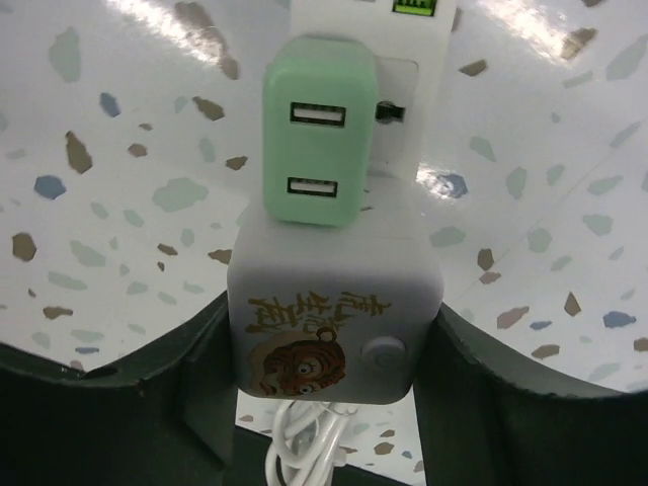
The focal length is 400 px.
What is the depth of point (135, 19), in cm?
14.6
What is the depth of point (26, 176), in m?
0.184
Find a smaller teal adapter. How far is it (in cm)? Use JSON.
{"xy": [320, 83], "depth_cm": 8.4}
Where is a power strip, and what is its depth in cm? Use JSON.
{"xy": [408, 43], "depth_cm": 11.7}
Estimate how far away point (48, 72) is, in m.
0.158
